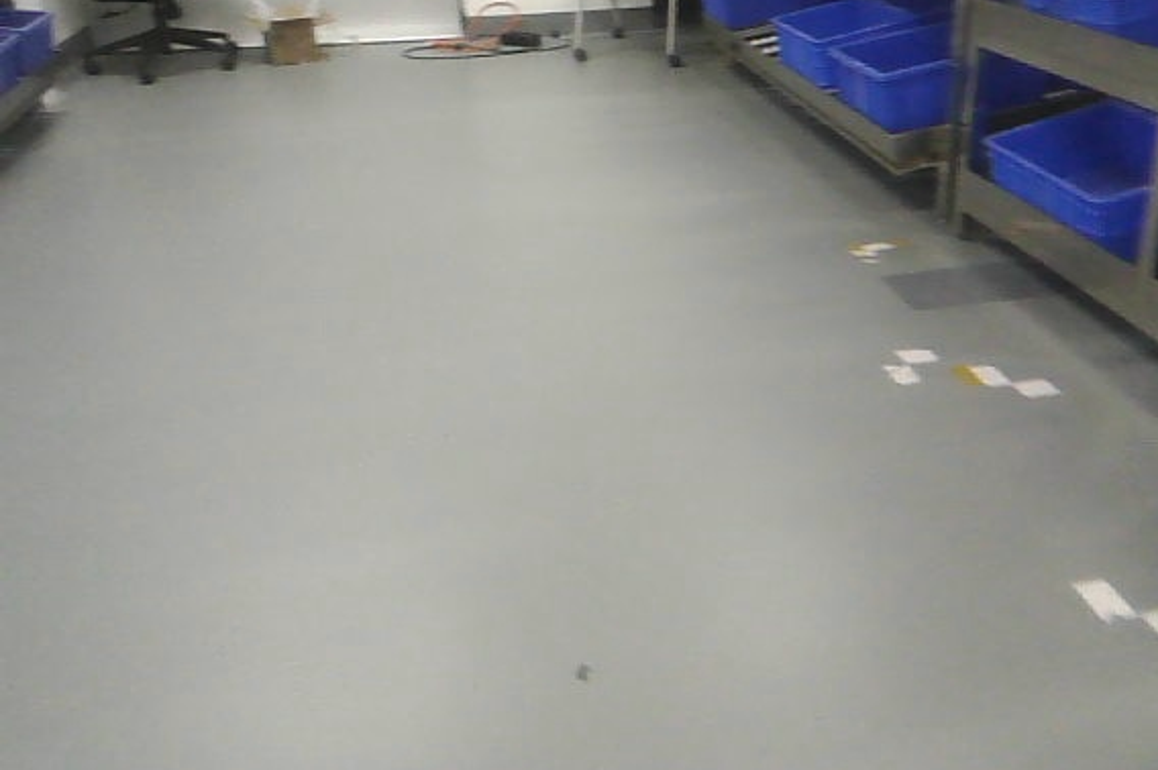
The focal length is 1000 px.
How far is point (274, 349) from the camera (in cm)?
207.6
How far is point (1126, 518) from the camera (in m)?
1.493
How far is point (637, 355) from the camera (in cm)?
197.8
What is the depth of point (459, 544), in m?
1.489
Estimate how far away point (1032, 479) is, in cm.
160.5
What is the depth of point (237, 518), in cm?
156.5
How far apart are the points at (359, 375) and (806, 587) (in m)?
0.991
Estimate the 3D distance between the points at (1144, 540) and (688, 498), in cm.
66.6
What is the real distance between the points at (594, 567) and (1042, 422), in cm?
82.3
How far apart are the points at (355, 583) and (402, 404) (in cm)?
50.7
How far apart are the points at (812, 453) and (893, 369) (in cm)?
33.0
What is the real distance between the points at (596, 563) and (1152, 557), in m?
0.783
